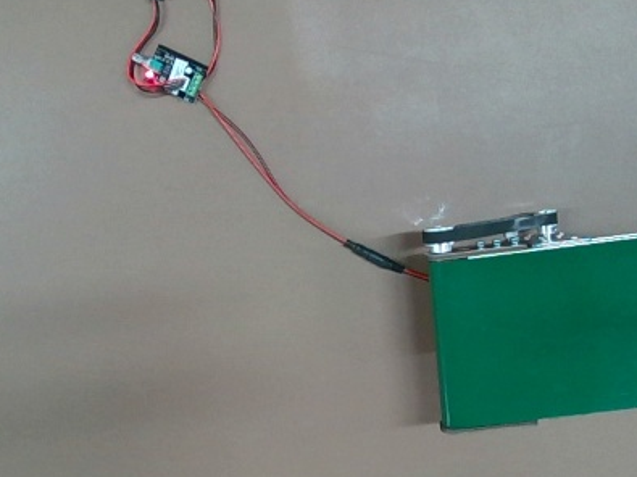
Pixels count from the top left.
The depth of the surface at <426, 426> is 24.1 inches.
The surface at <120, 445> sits 23.6 inches from the camera.
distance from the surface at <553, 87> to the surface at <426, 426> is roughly 13.3 inches
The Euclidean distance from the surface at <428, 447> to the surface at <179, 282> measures 11.5 inches.
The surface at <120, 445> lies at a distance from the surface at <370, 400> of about 9.9 inches.
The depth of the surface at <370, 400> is 23.9 inches.
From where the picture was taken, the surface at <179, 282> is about 23.1 inches away.
